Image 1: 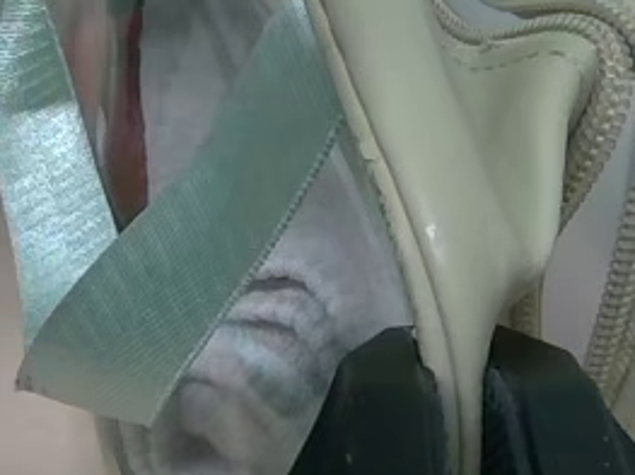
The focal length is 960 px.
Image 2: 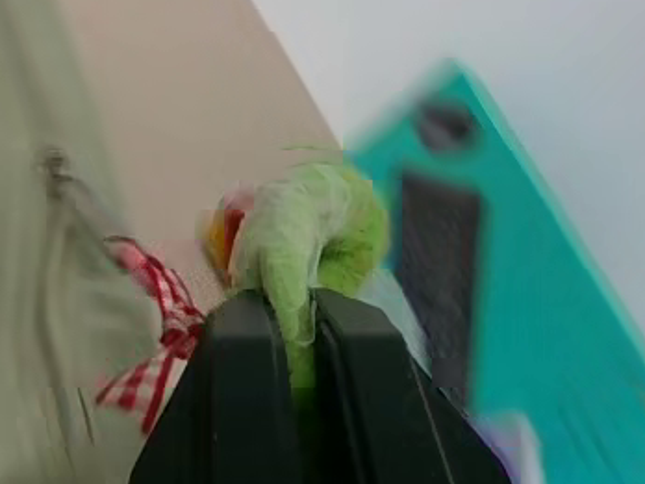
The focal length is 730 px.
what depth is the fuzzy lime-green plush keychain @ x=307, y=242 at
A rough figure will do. Around 10 centimeters.
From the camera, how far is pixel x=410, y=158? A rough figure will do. Approximately 64 centimeters.
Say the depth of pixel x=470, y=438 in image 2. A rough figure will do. Depth: 7 centimeters.
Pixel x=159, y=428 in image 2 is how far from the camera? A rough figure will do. Somewhere near 7 centimeters.
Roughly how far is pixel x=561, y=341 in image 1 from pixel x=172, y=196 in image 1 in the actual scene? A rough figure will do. The distance is about 6 centimeters.
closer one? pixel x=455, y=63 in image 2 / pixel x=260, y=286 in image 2 pixel x=260, y=286 in image 2
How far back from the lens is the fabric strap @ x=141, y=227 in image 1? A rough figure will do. It's about 13 centimeters away.
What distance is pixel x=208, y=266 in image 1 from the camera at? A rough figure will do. Depth: 13 centimeters.
